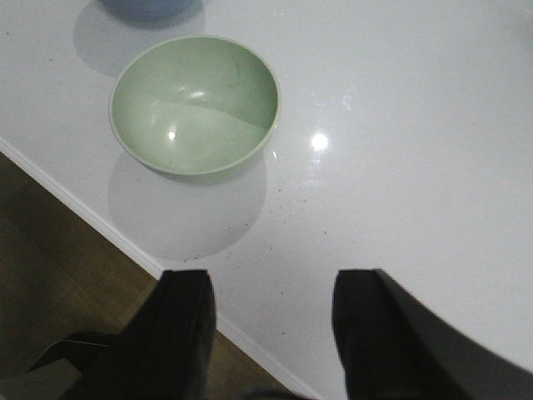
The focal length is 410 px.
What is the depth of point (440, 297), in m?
0.319
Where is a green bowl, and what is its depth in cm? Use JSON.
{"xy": [193, 104], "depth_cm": 37.2}
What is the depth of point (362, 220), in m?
0.346
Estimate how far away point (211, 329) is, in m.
0.105
